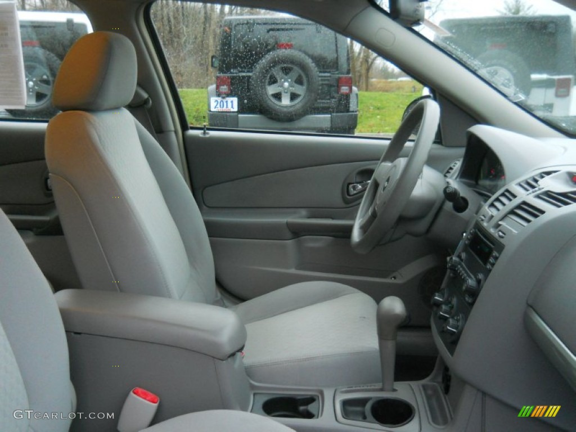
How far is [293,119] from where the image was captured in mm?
2592

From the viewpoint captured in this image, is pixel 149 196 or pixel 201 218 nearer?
pixel 149 196

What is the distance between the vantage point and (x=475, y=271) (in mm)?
1477

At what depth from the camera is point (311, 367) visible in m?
1.56

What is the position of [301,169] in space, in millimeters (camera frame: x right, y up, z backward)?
(56, 197, -2570)

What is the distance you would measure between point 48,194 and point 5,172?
21 cm

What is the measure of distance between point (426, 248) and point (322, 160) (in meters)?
0.58

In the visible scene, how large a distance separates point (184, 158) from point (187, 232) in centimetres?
85

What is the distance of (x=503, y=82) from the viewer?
2.01 meters

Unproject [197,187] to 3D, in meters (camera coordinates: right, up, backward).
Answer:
(-0.40, 0.13, -2.69)

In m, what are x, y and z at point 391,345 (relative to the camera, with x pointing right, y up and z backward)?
(0.26, -0.32, -1.52)

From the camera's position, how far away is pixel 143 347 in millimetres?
1336

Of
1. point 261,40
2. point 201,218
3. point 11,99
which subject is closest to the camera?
point 11,99

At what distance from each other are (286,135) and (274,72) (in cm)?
27

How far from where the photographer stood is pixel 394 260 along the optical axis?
7.75 ft

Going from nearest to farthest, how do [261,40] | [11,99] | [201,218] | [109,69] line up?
[11,99] → [109,69] → [201,218] → [261,40]

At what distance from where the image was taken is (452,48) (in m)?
2.05

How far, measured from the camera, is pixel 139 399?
1.34m

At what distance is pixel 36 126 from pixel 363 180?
1429 millimetres

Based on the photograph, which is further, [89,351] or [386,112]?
[386,112]

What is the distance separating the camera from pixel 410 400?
1.57 metres

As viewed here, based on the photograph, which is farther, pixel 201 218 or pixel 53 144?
pixel 201 218

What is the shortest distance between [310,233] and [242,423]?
4.64ft
